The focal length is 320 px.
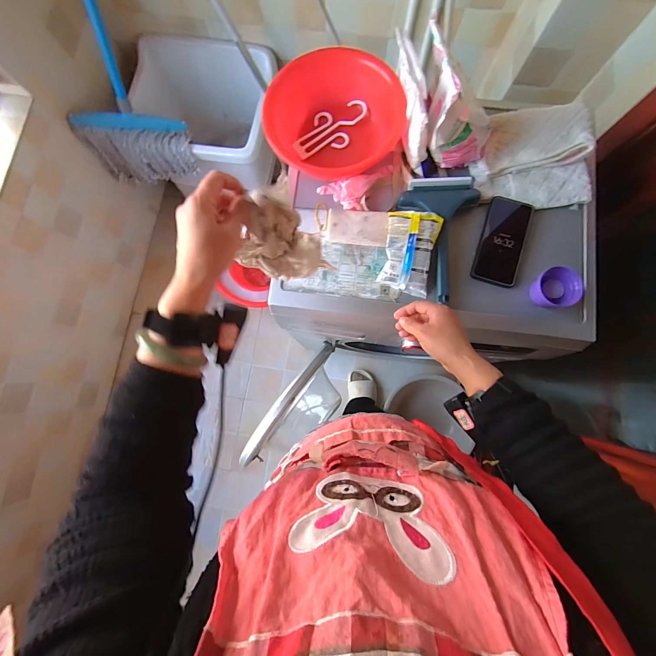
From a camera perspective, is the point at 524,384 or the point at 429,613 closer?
the point at 429,613

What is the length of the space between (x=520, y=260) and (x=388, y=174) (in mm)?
295

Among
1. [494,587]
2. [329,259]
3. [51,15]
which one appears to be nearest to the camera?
[494,587]

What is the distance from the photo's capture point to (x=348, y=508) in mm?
265

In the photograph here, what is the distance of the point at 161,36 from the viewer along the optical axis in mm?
1088

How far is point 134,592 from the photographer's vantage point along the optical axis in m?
0.210

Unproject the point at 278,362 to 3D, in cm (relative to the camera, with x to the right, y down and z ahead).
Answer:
(-22.2, 15.6, 143.2)

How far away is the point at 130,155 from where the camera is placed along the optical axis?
110.9 cm

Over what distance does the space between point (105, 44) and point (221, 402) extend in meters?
1.102

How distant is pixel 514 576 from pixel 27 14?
155.3cm

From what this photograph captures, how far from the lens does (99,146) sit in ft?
3.629

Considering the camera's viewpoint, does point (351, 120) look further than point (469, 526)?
Yes

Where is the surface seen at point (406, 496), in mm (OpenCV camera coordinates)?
(74, 157, 297)

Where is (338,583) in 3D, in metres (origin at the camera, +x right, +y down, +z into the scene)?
(0.007, 0.157, 0.196)

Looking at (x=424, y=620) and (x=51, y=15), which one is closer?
(x=424, y=620)

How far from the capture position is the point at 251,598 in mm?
199

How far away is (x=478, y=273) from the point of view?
594mm

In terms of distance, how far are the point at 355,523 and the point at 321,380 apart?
0.759 m

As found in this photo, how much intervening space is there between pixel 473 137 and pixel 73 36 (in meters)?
1.274

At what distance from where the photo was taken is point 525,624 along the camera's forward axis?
0.611 ft

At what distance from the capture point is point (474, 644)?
0.177 metres

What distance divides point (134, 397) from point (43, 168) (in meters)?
1.140

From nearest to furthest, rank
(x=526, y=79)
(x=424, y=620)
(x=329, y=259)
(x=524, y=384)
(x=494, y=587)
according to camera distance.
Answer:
(x=424, y=620) → (x=494, y=587) → (x=329, y=259) → (x=526, y=79) → (x=524, y=384)
